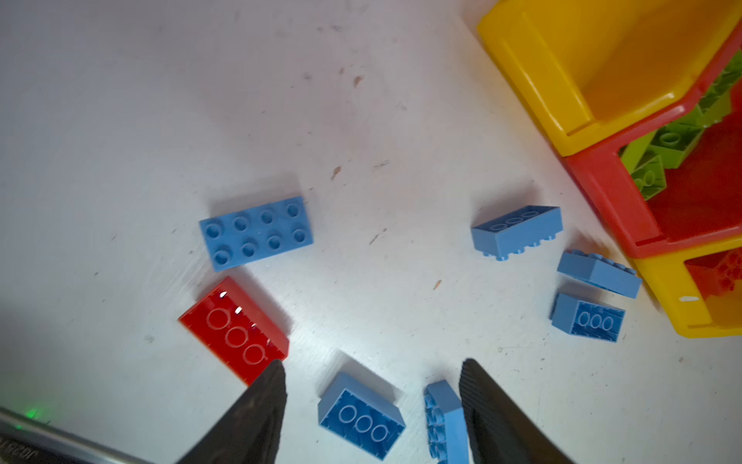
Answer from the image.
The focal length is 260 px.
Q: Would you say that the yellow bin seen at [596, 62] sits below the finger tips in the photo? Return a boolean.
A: False.
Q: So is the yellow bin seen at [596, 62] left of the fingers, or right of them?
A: From the hand's current position, the yellow bin seen at [596, 62] is to the right.
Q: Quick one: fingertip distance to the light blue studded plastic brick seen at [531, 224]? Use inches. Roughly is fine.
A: From the end effector fingertips to the light blue studded plastic brick seen at [531, 224] it is 7 inches.
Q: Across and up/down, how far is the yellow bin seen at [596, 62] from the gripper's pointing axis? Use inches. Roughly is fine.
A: To line the gripper up with the yellow bin seen at [596, 62] in its own frame, it should move 8 inches to the right and 4 inches up.
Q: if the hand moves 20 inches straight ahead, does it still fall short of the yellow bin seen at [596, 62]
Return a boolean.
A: False
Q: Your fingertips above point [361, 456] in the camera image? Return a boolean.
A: True.
